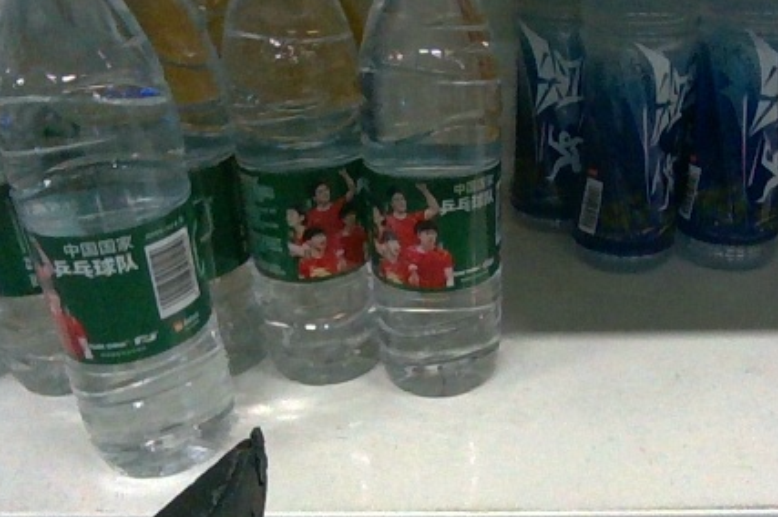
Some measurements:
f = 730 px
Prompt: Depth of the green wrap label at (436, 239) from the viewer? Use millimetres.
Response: Roughly 315 mm.

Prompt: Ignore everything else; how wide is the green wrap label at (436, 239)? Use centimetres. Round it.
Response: Roughly 6 cm.

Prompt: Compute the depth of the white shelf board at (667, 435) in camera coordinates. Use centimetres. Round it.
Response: Roughly 34 cm.

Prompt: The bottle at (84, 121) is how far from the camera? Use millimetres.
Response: Roughly 242 mm.

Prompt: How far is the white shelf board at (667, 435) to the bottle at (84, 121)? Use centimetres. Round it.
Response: Roughly 27 cm.

